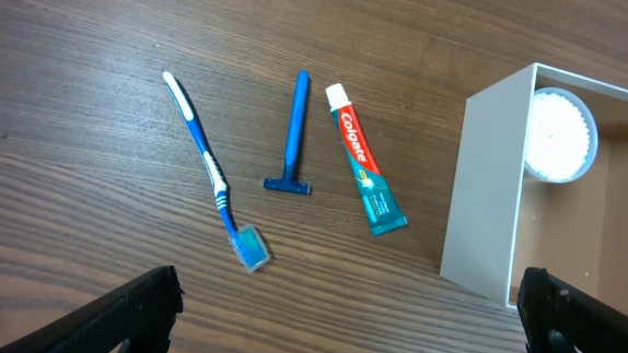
**Is the tool tip left of the blue toothbrush at (244, 238)?**
no

**Distance from the jaw tips to the blue razor at (286, 184) along the approach axis in cm? Number only.**
20.5

**What's the forward offset of the blue toothbrush at (244, 238) from the fingertips along the tool axis in cm? Number only.**
17.2

**how far left or right do the fingers have to go to be in line with the toothpaste tube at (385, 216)
(Unit: cm)**
right: 3.3

**Is the blue razor at (286, 184) to the gripper's left or to its right?**
left

